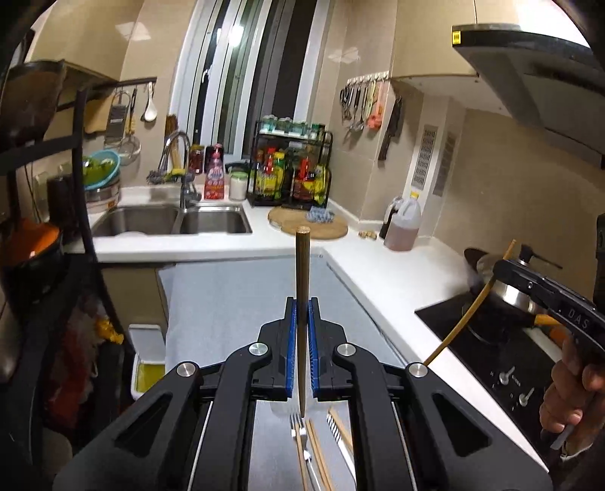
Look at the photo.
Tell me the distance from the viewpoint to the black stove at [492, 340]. 0.444 m
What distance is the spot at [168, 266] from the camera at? 0.656 m
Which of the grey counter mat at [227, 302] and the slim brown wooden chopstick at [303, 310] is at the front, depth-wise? the slim brown wooden chopstick
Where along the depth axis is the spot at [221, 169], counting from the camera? 1.056 m
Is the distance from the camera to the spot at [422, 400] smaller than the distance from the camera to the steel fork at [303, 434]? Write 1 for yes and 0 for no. 1
